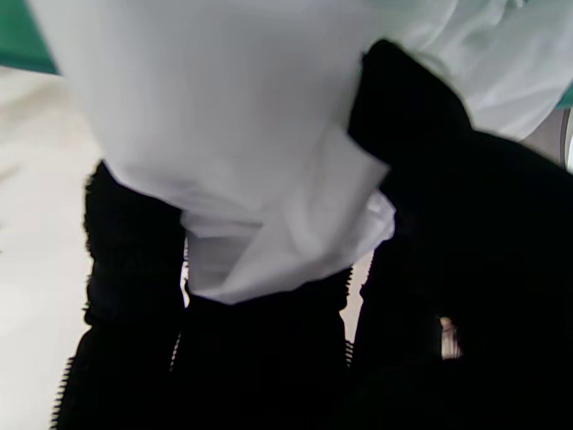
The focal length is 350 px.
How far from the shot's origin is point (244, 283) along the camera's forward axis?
0.10m

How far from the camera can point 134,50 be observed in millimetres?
75

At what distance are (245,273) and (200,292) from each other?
0.01m

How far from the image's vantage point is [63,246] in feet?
1.06

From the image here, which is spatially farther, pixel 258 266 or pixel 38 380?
pixel 38 380

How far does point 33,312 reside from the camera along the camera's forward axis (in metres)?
0.31

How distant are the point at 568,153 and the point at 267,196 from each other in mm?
1075

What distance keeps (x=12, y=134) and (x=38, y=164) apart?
0.100 feet

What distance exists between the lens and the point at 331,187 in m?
0.09

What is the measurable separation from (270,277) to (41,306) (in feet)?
1.03

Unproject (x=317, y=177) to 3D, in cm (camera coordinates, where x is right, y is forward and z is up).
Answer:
(0.8, 9.2, 1.0)

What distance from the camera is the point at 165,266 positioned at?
0.319 feet

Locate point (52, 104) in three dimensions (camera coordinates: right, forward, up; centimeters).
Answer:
(-20.7, 30.7, 9.8)

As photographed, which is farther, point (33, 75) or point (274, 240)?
point (33, 75)

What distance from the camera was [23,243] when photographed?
306 mm

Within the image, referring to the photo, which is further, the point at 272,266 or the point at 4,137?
the point at 4,137

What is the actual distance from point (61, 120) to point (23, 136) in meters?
0.03

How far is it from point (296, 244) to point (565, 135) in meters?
1.04

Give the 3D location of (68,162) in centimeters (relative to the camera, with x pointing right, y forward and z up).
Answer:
(-20.1, 32.1, 4.8)

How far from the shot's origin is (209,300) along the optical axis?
0.10m

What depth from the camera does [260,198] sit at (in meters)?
0.09
